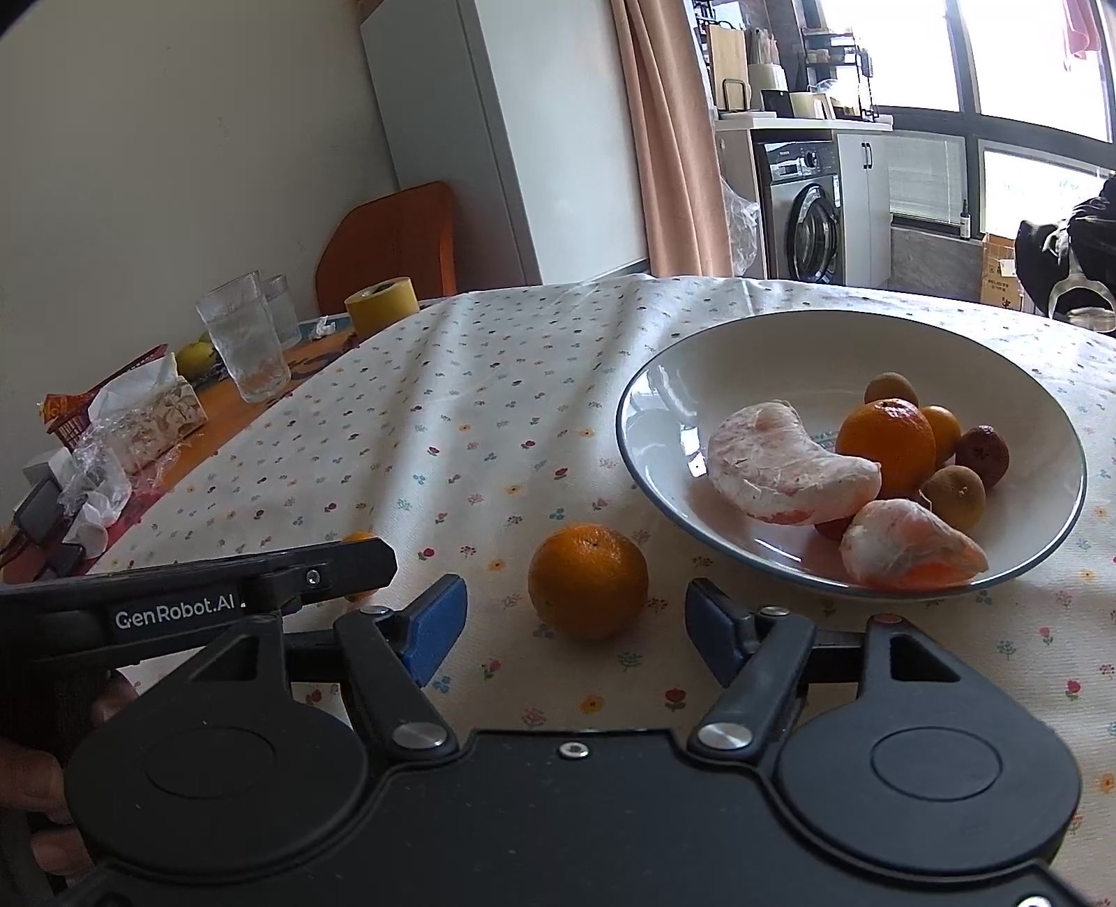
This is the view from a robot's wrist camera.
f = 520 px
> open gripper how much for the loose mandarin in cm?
3.9 centimeters
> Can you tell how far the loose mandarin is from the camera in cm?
15.5 centimeters
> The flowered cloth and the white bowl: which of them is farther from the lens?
the flowered cloth
